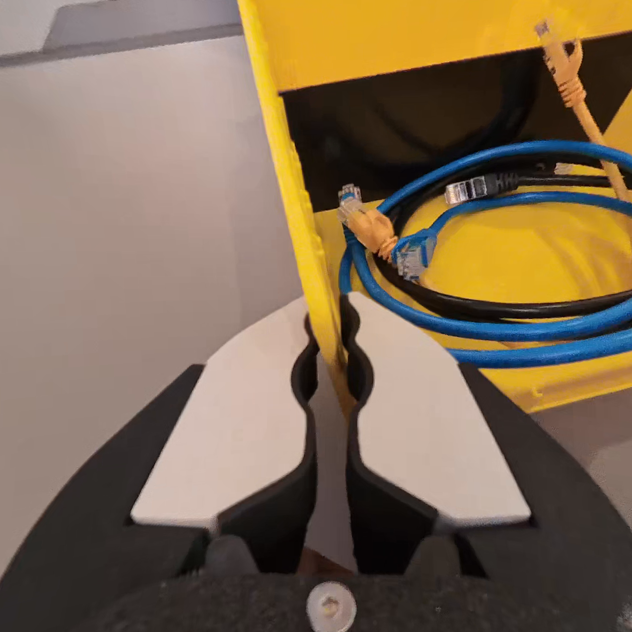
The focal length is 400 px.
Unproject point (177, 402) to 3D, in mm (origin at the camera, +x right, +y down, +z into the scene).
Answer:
(-28, 18, 86)

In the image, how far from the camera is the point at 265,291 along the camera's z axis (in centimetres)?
22.5

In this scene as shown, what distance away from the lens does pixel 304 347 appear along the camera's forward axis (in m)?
0.100

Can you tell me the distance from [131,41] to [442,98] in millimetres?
343

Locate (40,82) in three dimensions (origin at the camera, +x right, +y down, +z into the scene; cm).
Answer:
(-23.6, -20.1, 37.0)

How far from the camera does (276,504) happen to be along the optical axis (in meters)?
0.067

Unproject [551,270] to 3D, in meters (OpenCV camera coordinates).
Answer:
(0.128, -0.024, 0.210)

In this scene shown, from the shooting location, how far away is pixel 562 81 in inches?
7.23

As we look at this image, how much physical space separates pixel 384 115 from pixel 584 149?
9.7 cm

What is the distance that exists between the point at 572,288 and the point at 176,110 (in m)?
0.310

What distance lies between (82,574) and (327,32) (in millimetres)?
319

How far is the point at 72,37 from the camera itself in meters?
0.412

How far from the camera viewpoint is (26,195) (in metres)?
0.287

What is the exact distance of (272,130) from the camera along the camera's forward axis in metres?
0.138

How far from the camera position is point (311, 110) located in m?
0.195

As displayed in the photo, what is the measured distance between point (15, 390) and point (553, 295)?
0.276 m

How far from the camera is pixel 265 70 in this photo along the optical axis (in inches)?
6.34
